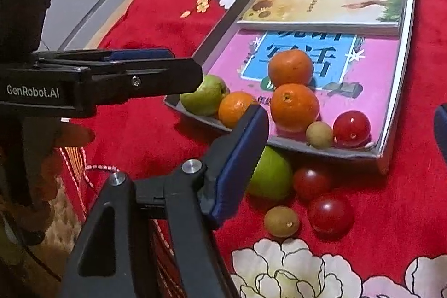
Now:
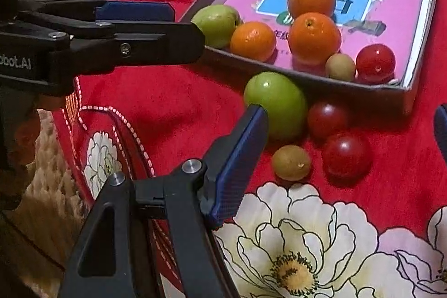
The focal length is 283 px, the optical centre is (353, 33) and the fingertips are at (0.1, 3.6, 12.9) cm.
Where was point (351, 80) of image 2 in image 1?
[330, 146]
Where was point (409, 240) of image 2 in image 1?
[390, 286]
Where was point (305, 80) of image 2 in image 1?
[287, 151]
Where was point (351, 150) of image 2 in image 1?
[333, 210]
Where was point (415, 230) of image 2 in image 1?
[394, 278]
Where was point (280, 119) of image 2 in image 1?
[269, 184]
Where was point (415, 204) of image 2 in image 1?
[393, 255]
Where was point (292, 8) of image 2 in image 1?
[272, 77]
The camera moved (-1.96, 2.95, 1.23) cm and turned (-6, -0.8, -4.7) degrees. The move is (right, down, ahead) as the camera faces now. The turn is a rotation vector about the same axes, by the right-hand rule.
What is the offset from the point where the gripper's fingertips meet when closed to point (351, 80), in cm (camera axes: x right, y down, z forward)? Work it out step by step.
In image 1: (330, 146)
Lens distortion: too large to triangulate
Estimated depth ≈ 20.0 cm
Right of the camera = (x - centre x) × depth / focal length = (351 - 353) × 20.0 / 283 = -0.1 cm
Down from the camera = (y - centre y) × depth / focal length = (80 - 33) × 20.0 / 283 = 3.3 cm
Offset = (right, down, depth) - fingertips = (-0.1, 3.3, 20.0) - (0.1, 3.6, 12.9) = (-0.2, -0.3, 7.1) cm
Is that point where the fingertips would close? no
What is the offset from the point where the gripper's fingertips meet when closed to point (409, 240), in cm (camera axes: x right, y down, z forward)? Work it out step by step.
In image 1: (390, 286)
Lens distortion: too large to triangulate
Estimated depth ≈ 12.7 cm
Right of the camera ≈ 3.2 cm
Down from the camera ≈ 11.8 cm
Offset = (right, down, depth) - fingertips = (3.2, 11.8, 12.7) - (0.1, 3.6, 12.9) = (3.1, 8.2, -0.2) cm
Is that point where the fingertips would close? no
